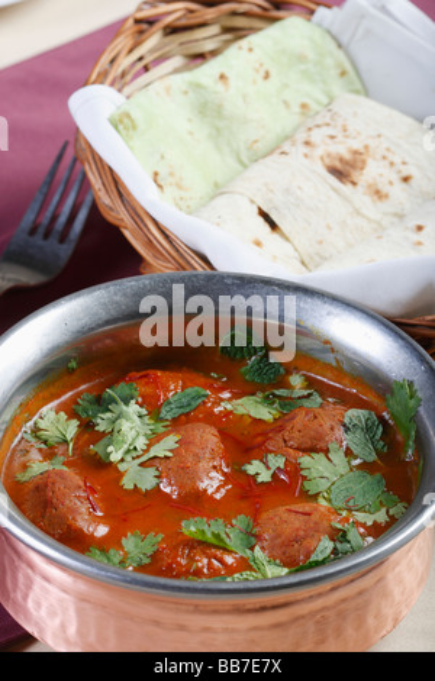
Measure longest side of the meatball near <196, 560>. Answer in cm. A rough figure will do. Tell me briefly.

Somewhere around 3cm.

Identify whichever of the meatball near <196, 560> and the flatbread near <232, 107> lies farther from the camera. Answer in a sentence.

The flatbread is the more distant one.

